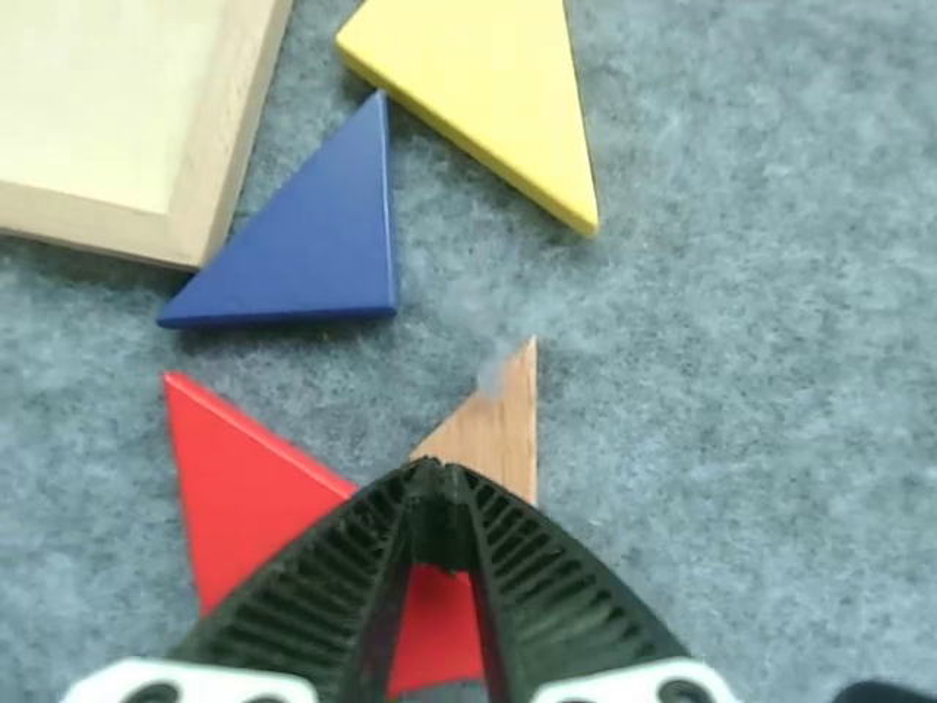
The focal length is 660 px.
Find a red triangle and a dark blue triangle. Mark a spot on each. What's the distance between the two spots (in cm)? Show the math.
Red triangle: pixel (255, 491), depth ≈ 12.6 cm
Dark blue triangle: pixel (314, 255), depth ≈ 13.2 cm
Difference across the image ≈ 4.7 cm
Depth difference = 13.2 - 12.6 = 0.6 cm
Total distance = sqrt(difference across the image^2 + depth difference^2) = sqrt(4.7^2 + 0.6^2) = 4.7 cm
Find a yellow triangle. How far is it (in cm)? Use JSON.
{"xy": [483, 69], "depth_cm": 13.6}
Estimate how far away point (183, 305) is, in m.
0.13
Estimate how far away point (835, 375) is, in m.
0.14
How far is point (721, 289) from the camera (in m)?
0.14
